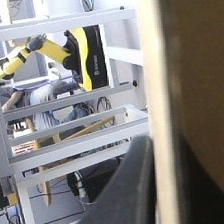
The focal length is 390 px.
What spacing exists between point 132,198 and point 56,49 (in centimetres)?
370.4

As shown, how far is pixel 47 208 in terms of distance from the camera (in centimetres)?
250.6

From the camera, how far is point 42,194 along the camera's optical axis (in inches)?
100.59

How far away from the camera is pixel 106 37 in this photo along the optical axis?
3311 millimetres

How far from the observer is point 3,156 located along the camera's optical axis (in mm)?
1843

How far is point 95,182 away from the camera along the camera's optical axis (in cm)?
237.8

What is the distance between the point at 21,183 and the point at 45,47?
1905 mm

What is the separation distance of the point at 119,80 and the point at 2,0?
119.6 centimetres

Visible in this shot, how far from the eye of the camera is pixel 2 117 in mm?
1850

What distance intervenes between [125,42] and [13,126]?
135.9cm

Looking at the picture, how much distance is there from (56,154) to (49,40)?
6.380 ft

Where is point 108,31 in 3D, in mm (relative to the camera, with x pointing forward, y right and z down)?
(3330, -35, -682)

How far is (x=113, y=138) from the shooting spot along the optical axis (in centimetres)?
208.6

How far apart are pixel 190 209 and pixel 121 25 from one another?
3.044 meters

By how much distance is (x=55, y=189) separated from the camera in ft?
8.736

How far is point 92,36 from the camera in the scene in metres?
3.458

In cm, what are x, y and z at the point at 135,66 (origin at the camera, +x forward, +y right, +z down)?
(317.6, 18.8, -36.3)

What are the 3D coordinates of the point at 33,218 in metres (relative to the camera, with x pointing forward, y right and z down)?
(2.257, -0.403, 0.555)
